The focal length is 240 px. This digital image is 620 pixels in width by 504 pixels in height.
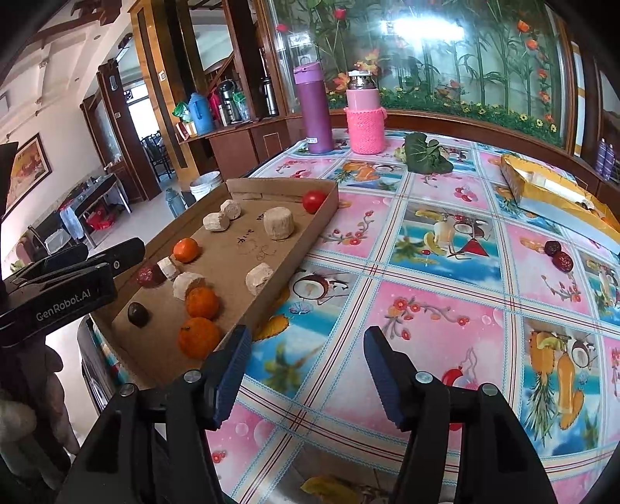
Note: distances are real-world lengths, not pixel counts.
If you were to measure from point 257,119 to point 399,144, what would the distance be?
4.322ft

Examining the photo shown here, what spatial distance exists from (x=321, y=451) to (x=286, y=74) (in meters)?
1.70

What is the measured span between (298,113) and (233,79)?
72.8cm

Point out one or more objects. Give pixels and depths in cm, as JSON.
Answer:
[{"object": "table cover", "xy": [438, 310], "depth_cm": 17.6}]

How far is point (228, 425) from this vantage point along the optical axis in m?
0.14

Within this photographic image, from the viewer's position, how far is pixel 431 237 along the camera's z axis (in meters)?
0.24

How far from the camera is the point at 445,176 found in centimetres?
34.6

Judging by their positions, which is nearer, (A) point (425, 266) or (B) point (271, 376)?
(B) point (271, 376)

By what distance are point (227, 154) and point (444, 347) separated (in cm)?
178.7

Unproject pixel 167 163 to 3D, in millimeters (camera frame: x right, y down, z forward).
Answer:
(-2552, -1918, 3522)

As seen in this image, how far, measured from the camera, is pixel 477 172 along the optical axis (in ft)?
1.15

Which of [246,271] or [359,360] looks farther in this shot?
[246,271]

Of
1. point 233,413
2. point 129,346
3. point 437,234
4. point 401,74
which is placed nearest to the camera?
point 233,413

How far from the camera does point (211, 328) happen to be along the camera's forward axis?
172 millimetres

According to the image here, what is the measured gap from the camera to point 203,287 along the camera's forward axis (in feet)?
0.72

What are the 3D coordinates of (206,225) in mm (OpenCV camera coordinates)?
(-139, -59, 307)

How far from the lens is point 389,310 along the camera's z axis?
0.19 metres

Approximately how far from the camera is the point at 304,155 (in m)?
0.52
